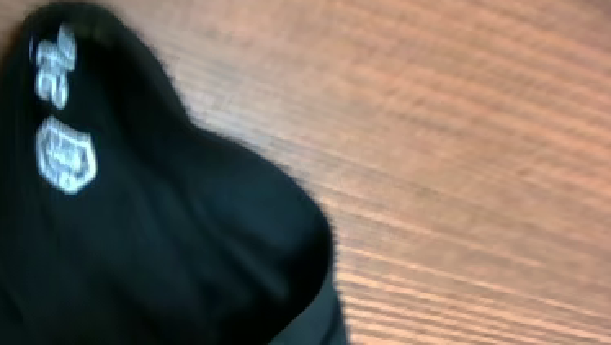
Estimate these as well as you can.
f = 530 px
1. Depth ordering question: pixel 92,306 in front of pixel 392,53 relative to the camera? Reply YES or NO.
YES.
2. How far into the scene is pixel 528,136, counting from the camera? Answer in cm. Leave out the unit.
22.6
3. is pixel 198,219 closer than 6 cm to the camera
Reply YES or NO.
NO.
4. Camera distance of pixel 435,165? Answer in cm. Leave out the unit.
20.4
